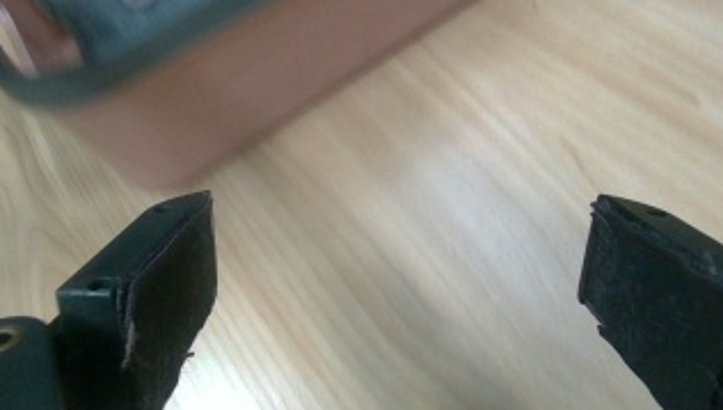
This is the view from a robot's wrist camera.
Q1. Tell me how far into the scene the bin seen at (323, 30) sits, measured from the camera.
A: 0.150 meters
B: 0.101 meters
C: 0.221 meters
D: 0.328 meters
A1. C

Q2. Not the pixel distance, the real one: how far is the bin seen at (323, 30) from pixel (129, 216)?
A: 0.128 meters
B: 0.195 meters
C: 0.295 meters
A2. A

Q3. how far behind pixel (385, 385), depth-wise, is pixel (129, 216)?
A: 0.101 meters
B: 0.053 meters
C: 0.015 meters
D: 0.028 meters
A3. B

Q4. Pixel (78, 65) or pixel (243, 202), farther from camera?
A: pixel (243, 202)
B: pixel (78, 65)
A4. A

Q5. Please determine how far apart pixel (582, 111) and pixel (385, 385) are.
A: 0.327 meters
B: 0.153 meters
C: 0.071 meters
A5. B

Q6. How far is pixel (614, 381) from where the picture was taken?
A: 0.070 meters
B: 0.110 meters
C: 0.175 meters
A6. C

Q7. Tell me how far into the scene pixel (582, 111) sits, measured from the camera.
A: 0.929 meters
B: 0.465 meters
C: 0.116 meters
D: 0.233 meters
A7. D

